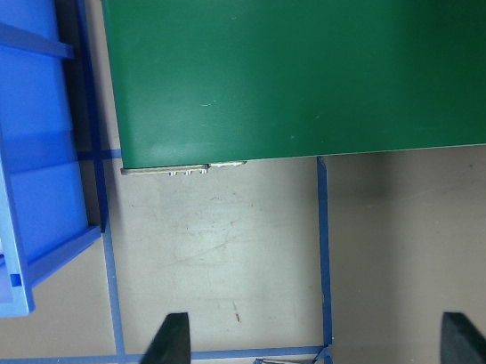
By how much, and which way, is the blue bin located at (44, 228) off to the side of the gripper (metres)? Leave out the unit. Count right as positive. -0.230
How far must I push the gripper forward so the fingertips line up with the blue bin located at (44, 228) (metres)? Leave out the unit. 0.205
